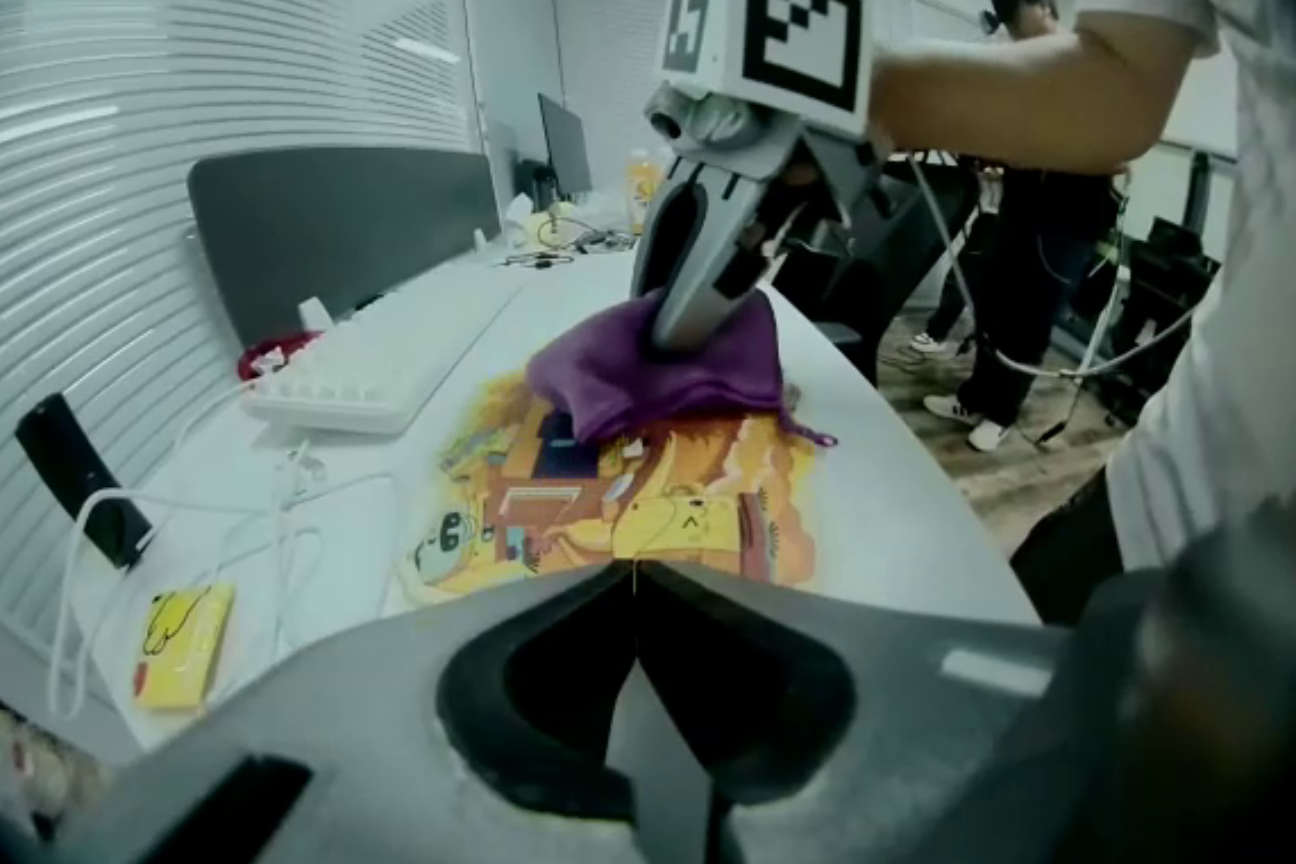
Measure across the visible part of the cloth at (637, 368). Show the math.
Actual size ≈ 14.3 cm
Edges: (527, 368), (781, 368)
Apparent size = 781 − 527 = 254 px
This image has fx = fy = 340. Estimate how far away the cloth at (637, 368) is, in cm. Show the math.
Depth = focal length × actual size / apparent size = 340 × 14.3 / 254 = 19.1 cm
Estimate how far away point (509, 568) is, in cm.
11.9
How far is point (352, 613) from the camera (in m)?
0.099
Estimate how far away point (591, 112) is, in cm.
174.2
